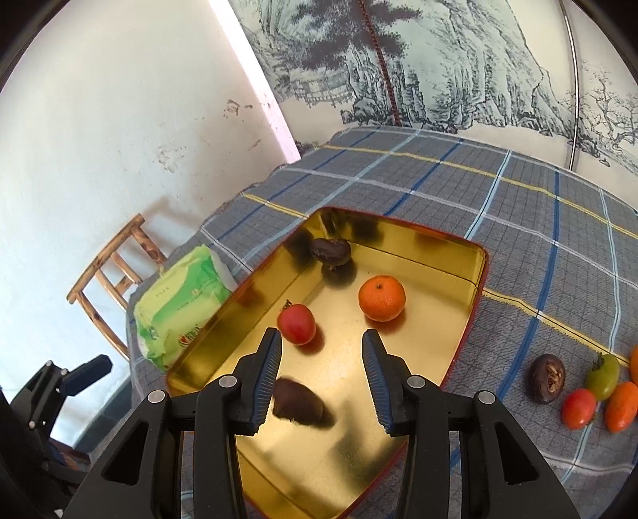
Q: Picture-wise, does getting the red tomato at <295, 321> to the dark chestnut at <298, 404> require moving it down or up?
A: Down.
Q: To get the dark chestnut onto the orange at <382, 294>, is the required image direction down or up?
A: Up.
Q: Is the red tomato at <295, 321> over 1.5 centimetres across? Yes or no?
A: Yes.
Q: Compared with 2.6 centimetres, is the orange at <382, 294> wider? Yes or no?
A: Yes.
